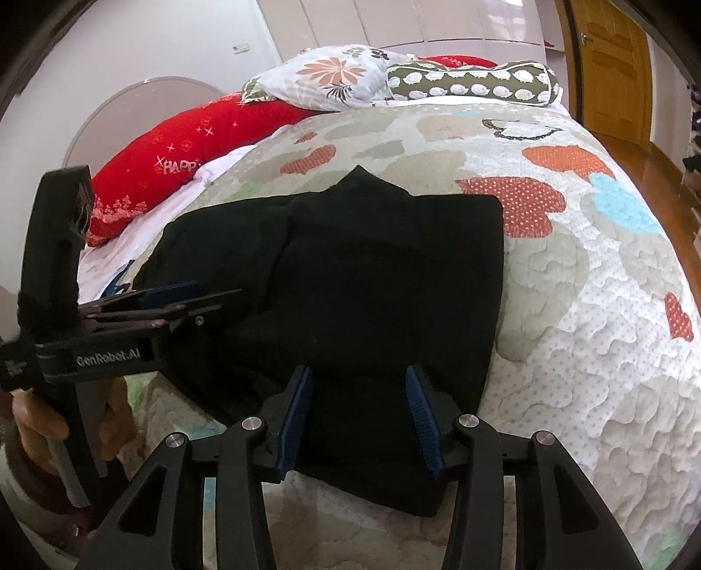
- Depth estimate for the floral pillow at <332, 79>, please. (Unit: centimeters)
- about 53.8 cm
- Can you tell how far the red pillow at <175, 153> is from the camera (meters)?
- about 0.581 m
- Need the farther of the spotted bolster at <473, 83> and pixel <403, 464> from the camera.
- the spotted bolster at <473, 83>
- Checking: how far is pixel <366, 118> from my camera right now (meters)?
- about 0.426 m
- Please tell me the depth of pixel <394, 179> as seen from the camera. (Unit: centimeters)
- about 24.6 cm
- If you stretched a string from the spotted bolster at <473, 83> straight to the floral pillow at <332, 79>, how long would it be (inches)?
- about 14.5 in
